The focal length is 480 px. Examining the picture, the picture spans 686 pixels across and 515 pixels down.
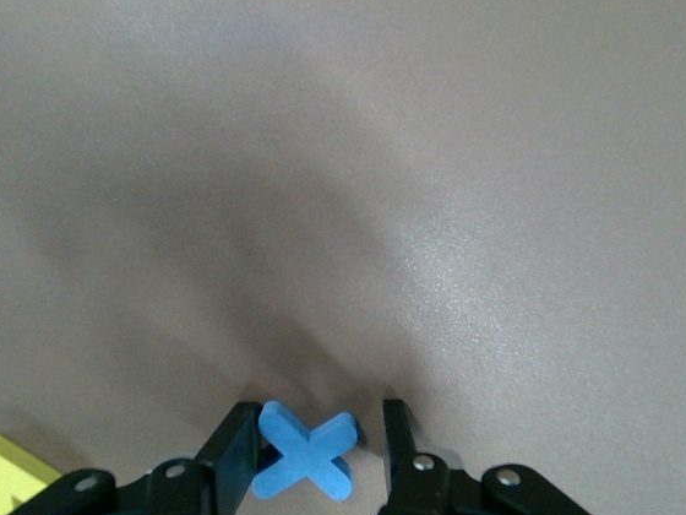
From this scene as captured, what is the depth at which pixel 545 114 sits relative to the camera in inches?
5.81

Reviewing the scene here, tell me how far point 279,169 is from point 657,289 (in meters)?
0.13

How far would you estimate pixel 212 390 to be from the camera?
0.15 metres

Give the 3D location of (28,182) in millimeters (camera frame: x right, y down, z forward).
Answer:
(-98, -23, 147)

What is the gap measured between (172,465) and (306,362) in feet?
0.16

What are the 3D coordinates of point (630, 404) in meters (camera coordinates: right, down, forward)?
(0.095, 0.048, 0.155)

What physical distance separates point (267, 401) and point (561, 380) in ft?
0.32

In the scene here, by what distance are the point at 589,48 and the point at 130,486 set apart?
18.0 cm

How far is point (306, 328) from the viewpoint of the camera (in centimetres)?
15.2

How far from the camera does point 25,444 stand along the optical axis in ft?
0.50

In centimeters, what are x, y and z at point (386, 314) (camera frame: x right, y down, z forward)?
(1.4, 1.8, 15.2)

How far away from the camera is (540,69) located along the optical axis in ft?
0.48

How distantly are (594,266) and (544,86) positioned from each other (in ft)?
0.20

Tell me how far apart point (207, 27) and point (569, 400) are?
16.5 centimetres

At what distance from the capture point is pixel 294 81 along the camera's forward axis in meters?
0.15

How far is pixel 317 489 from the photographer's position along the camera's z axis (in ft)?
0.51

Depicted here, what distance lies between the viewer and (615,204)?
0.492 ft

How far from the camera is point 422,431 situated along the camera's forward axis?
0.508ft
